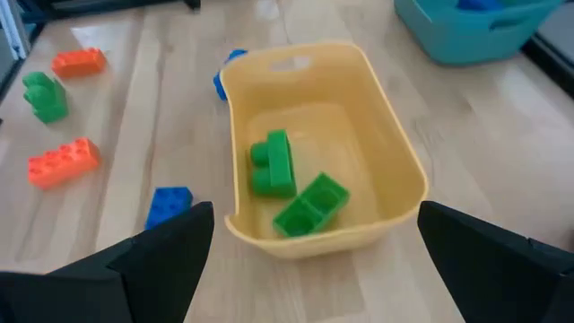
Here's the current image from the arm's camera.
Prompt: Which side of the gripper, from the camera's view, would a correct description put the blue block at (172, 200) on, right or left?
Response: Left

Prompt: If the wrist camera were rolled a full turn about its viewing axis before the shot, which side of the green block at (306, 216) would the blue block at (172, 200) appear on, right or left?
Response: Left

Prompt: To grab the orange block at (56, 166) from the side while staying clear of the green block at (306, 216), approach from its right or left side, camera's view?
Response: Left

